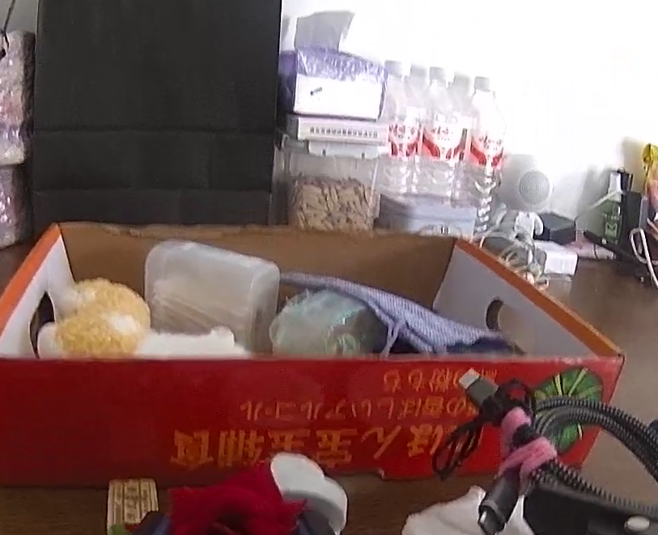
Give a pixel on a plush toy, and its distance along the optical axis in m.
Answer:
(97,329), 0.284 m

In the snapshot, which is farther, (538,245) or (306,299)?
(538,245)

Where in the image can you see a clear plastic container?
(210, 296)

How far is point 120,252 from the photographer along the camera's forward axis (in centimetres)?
43.9

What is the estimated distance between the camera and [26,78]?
561 mm

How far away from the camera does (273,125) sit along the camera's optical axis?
62.1 centimetres

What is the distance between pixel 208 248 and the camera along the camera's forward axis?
1.315 feet

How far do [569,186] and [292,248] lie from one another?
0.579m

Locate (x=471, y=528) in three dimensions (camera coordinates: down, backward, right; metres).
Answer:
(0.113, -0.248, 0.067)

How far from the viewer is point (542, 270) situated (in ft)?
2.292

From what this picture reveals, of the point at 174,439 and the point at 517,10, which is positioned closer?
the point at 174,439

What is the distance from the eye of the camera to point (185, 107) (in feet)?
1.964

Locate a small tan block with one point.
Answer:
(131, 507)

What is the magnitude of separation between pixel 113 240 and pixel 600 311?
49.2 cm

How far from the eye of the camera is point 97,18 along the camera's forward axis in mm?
553

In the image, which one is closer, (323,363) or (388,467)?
(323,363)

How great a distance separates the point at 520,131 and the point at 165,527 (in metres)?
0.814

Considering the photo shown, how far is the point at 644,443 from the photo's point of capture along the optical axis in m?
0.231

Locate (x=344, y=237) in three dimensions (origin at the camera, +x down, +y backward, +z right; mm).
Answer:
(-24, -480, 12)

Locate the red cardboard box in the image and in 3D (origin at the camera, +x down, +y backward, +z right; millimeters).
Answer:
[158, 422], at (65, -244, -73)

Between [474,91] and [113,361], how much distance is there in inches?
26.25
